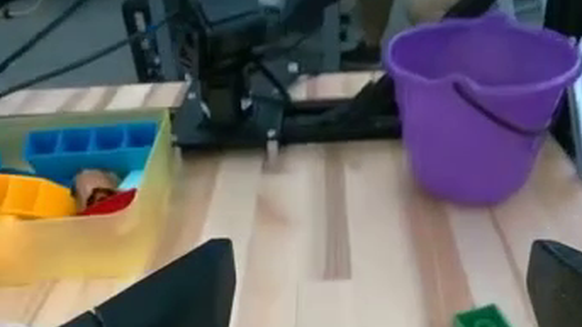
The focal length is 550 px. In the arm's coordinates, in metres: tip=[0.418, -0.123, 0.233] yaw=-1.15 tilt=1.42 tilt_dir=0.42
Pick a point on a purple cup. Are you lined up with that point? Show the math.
Purple cup: pixel (486, 102)
Where the gripper would land if lowered straight down: below the image
Error right in the image ≈ 0.097 m
Error up in the image ≈ 0.300 m
Image right, in the arm's axes = (cos(yaw), sin(yaw)) = (cos(-1.15), sin(-1.15)) = (0.408, -0.913)
Image up, in the arm's axes = (-sin(yaw), cos(yaw)) = (0.913, 0.408)
Move = error right · image right + error up · image up = 0.097 · (0.408, -0.913) + 0.300 · (0.913, 0.408) = (0.313, 0.034) m
Goal = tip + move = (0.418, -0.123) + (0.313, 0.034) = (0.731, -0.089) m
Length of the move = √(0.313² + 0.034²) = 0.315 m
Lined up (within 0.02 m)? 0.315 ≥ 0.02, so no
